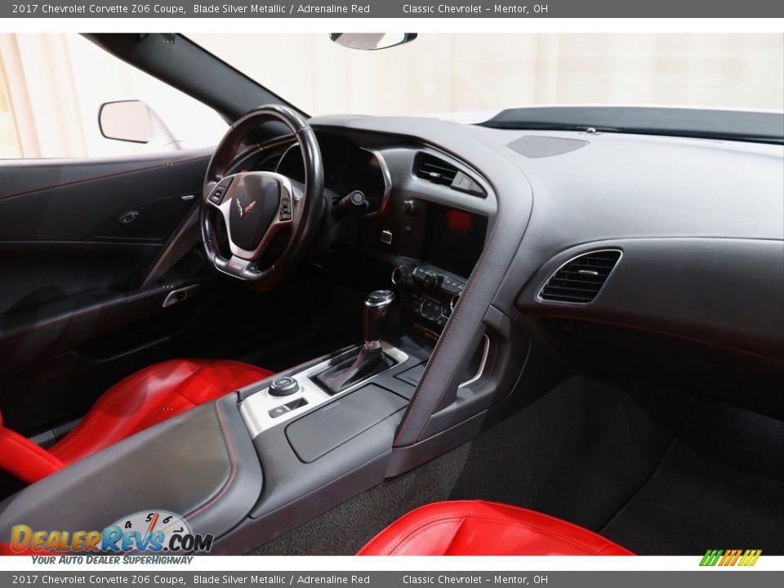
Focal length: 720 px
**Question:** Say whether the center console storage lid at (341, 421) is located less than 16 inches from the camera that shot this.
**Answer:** No

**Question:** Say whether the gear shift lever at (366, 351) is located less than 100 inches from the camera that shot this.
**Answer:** Yes

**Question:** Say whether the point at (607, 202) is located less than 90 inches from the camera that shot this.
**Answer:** Yes

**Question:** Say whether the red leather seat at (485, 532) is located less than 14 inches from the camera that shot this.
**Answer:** No

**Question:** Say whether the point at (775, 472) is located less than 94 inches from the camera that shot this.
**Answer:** Yes

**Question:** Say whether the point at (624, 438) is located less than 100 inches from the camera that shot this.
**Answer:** Yes

